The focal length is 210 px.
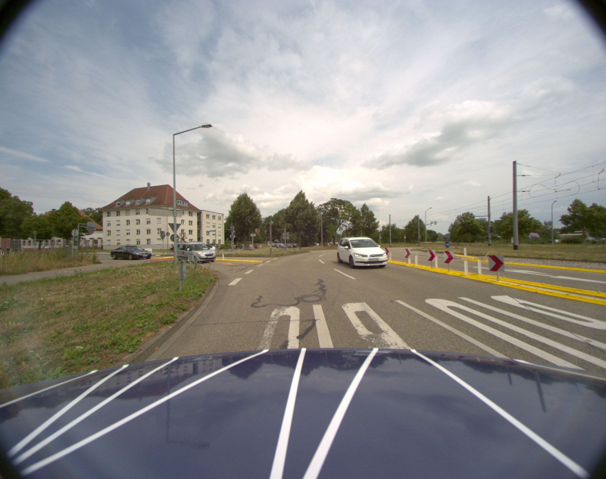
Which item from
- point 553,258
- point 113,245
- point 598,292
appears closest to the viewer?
point 598,292

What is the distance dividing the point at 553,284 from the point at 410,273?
157 inches

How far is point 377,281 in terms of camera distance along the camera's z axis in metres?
7.73

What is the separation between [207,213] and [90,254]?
180 ft

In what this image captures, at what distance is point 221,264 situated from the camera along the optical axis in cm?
1730

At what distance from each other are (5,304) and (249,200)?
3808cm

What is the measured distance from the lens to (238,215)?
42.5 meters

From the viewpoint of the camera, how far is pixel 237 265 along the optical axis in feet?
52.4

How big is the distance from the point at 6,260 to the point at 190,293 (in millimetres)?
16890

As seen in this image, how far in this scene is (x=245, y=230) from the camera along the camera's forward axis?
4484cm

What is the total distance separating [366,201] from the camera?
55675mm

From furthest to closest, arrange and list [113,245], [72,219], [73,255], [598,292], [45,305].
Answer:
[113,245] → [72,219] → [73,255] → [45,305] → [598,292]

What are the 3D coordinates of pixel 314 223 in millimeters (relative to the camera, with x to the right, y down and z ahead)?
(1978, -3595, 42549)

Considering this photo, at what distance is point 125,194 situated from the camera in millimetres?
63601

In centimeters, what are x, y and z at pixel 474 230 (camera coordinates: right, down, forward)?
(4661, -310, 5815)

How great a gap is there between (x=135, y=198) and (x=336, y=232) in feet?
180

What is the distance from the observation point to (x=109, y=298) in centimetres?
642

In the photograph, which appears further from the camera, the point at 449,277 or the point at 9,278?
the point at 9,278

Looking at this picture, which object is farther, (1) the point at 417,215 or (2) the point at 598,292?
(1) the point at 417,215

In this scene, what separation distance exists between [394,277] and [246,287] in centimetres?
571

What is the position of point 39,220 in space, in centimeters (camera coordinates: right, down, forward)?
(-6102, -498, 4898)

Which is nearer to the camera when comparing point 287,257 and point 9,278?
point 9,278

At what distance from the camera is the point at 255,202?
1708 inches
